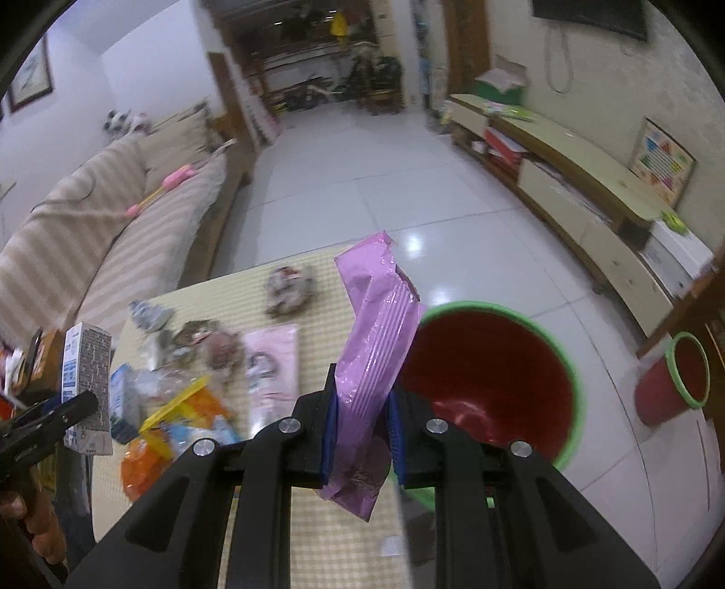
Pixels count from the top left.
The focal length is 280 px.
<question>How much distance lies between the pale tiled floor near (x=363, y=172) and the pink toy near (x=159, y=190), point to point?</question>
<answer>I get 47.8 inches.</answer>
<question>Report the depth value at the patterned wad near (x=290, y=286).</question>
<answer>Close to 14.5 inches.</answer>
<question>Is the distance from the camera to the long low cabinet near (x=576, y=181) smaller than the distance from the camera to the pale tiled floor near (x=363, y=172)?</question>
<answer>Yep.</answer>
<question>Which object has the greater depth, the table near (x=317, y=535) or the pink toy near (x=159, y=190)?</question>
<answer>It would be the pink toy.</answer>
